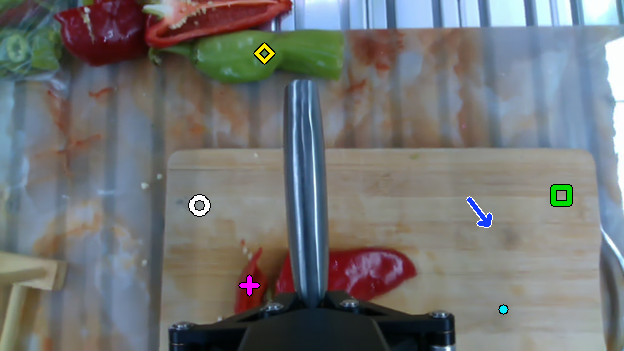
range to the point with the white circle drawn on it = 349 mm.
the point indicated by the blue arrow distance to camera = 343 mm.
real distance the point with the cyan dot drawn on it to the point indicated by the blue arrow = 64 mm.
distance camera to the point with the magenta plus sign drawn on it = 327 mm.
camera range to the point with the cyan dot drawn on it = 334 mm.
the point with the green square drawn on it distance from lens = 345 mm.
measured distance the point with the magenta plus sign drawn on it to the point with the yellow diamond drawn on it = 181 mm.
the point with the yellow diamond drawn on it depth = 352 mm.
